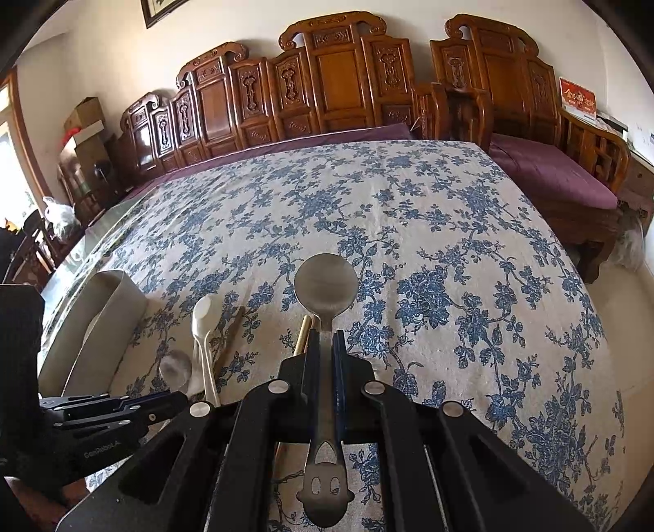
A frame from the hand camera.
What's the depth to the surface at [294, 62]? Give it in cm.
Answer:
89.4 cm
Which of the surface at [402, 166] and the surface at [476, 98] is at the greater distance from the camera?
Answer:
The surface at [476, 98]
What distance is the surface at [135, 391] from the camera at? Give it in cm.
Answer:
18.1 cm
